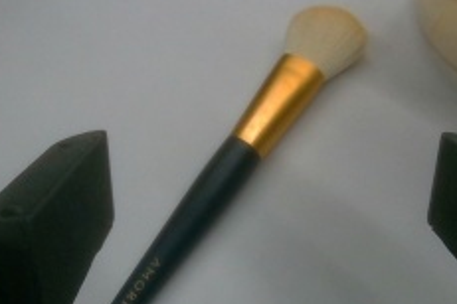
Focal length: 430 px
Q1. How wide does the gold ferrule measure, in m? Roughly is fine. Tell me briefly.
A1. Looks like 0.02m.

